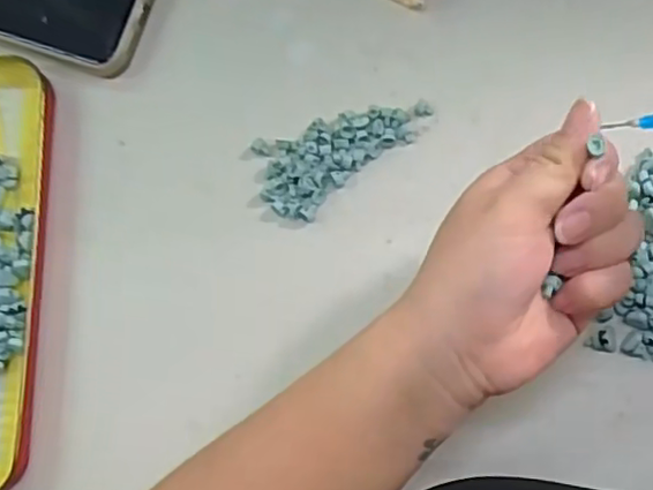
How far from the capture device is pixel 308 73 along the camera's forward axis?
1.347 feet

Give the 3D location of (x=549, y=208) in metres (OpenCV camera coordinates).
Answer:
(0.086, -0.015, 0.265)

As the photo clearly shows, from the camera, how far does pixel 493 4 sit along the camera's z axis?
385 mm

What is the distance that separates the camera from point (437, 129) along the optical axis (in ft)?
1.242

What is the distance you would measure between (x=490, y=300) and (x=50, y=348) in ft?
0.862

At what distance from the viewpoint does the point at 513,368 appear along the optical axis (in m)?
0.272

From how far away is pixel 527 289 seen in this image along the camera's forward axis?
0.264 metres

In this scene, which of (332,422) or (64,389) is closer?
(332,422)

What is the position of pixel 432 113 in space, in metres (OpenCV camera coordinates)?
(0.057, -0.068, 0.381)

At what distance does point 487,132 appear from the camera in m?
0.372

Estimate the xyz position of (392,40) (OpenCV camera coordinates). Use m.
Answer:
(0.038, -0.107, 0.397)

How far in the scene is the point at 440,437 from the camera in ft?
0.943

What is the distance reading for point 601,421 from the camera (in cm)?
31.5

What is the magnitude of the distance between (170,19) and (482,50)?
0.582 feet

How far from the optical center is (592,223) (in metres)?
0.263

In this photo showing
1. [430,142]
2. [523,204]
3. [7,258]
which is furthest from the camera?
[7,258]

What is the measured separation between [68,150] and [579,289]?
302mm

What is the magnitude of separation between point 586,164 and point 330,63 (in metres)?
0.183

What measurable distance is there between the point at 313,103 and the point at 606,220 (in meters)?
0.190

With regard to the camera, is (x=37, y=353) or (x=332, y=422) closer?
(x=332, y=422)

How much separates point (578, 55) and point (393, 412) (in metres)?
0.215

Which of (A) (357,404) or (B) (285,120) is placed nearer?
(A) (357,404)

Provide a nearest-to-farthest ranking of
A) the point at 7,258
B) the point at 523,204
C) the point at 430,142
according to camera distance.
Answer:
the point at 523,204 < the point at 430,142 < the point at 7,258
